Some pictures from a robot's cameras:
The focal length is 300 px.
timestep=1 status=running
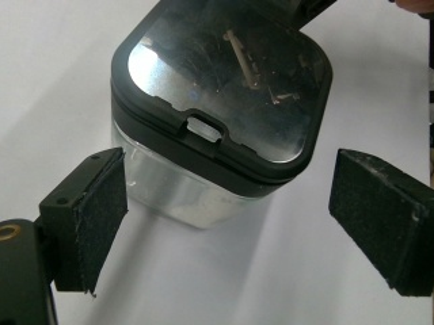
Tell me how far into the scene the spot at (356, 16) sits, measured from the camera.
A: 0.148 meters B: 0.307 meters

B

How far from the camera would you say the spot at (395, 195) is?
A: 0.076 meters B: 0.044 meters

A

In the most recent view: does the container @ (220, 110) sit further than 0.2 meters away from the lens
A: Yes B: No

B

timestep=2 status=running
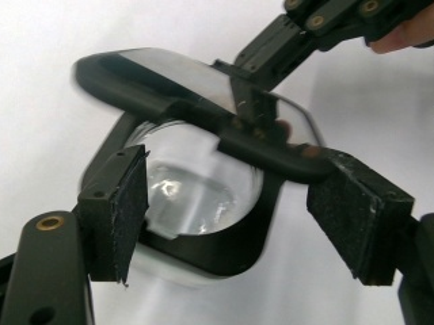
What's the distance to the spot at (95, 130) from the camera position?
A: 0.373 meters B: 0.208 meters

B

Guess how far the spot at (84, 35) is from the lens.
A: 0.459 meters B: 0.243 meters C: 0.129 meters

B

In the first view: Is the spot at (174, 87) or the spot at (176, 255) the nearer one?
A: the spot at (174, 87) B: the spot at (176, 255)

A

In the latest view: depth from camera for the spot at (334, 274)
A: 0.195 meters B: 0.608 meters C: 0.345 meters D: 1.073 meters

A

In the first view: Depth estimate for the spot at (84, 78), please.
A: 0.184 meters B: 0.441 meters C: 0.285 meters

A

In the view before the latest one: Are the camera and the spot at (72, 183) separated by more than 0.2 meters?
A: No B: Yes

A

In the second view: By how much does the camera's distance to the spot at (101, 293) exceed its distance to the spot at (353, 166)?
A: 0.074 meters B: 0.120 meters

A

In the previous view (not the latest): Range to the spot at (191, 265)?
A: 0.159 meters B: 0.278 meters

A

